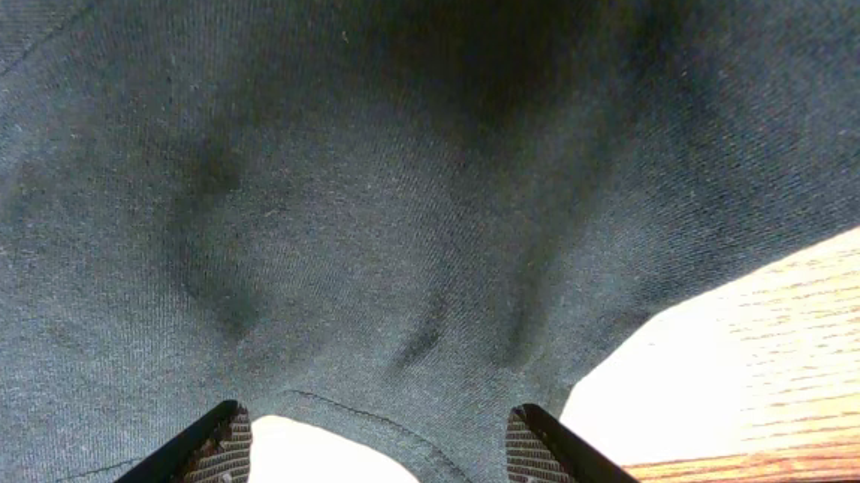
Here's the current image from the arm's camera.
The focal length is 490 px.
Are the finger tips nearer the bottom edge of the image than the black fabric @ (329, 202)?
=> yes
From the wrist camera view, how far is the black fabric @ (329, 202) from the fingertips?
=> 45mm
